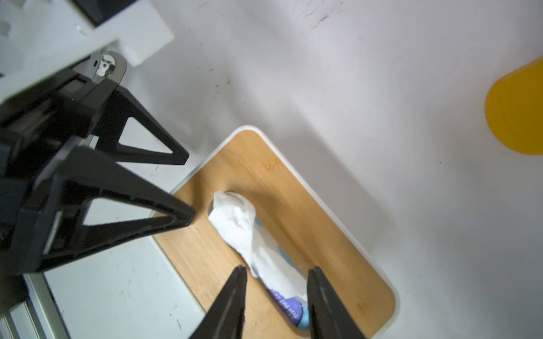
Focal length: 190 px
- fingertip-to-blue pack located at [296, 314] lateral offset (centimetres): right by 1.6
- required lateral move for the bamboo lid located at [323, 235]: right
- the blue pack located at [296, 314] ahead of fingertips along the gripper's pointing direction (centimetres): 1.7
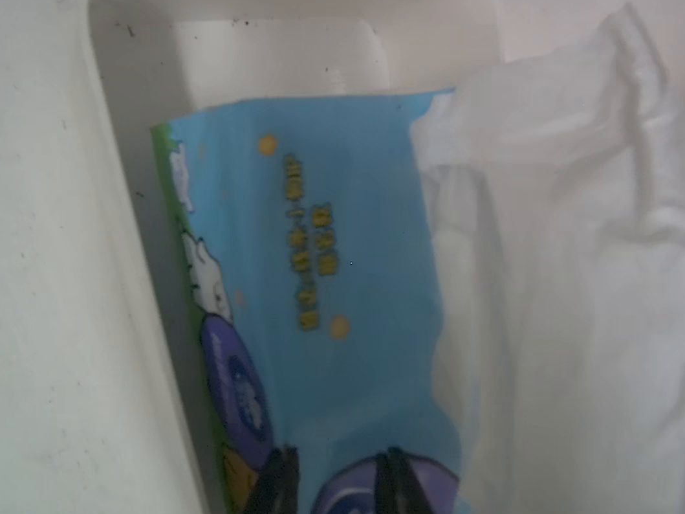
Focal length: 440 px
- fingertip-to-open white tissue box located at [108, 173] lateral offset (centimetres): left by 7.0
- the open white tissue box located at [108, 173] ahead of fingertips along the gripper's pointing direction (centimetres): 6.5
